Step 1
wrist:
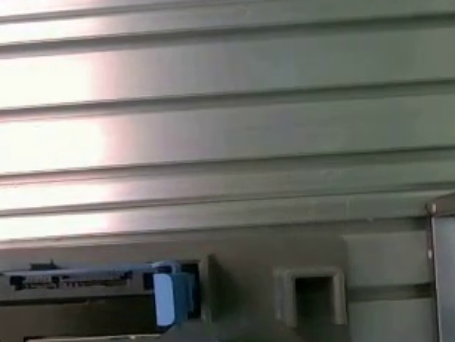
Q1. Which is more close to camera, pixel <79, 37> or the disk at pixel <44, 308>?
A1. disk at pixel <44, 308>

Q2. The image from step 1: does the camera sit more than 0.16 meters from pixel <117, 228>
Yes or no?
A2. yes

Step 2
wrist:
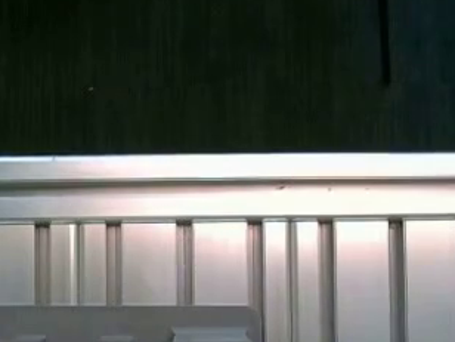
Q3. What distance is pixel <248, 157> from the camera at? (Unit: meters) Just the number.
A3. 0.335

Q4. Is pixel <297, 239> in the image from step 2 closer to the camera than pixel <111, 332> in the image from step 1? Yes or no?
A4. no

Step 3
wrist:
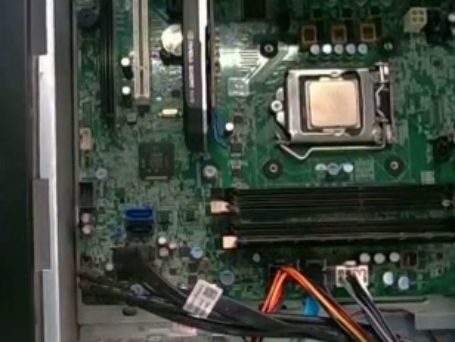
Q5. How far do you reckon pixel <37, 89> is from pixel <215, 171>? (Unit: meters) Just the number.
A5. 0.165

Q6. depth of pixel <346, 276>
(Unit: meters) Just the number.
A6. 0.334

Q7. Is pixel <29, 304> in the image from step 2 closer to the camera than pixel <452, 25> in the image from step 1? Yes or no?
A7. yes

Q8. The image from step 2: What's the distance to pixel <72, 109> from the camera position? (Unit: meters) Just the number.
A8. 1.152

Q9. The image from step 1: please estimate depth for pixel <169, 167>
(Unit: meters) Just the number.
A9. 0.352

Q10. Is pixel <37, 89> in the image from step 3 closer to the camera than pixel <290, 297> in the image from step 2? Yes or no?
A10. yes

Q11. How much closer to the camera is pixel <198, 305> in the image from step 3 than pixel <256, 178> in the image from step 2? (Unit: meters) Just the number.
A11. 0.052

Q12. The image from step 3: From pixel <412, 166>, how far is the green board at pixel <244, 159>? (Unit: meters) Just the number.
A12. 0.105

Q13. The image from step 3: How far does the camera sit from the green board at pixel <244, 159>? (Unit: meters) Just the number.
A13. 0.366

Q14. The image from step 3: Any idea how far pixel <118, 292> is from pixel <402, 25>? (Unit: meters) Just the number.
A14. 0.242

